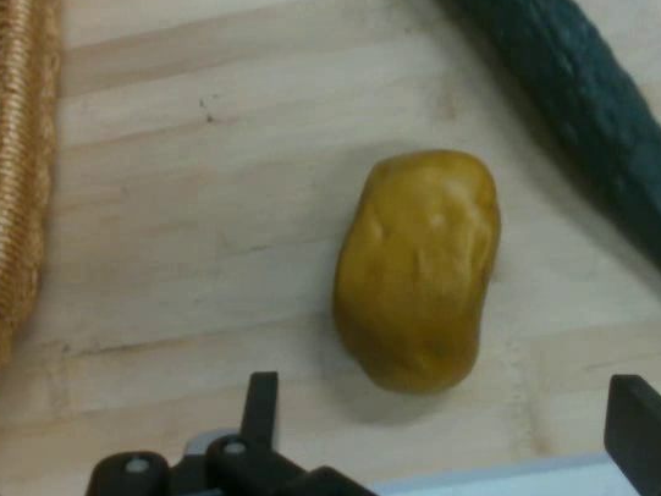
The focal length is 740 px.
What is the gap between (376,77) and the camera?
324 mm

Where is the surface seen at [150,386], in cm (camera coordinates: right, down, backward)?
(-7.6, 5.8, -30.9)

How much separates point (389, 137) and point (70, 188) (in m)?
0.14

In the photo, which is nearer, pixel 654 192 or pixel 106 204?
pixel 654 192

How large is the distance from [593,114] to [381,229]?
8.9cm

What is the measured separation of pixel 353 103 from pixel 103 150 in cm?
11.4

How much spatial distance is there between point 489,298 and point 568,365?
4.0cm

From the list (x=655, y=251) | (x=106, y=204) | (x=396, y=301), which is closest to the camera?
(x=396, y=301)

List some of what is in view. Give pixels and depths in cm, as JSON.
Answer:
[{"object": "potato", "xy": [418, 268], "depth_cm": 25.6}]

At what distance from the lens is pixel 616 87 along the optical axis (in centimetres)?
27.5

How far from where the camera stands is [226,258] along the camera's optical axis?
0.32 m

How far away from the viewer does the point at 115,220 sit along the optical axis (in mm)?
325

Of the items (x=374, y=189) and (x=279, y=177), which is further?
(x=279, y=177)

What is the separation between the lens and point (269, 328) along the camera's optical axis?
308mm

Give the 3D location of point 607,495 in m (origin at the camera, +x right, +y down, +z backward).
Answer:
(0.105, 0.094, -0.283)

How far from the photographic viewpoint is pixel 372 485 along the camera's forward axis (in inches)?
11.55

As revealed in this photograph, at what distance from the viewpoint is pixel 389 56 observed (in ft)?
1.06

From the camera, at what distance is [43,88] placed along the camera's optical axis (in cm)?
31.1
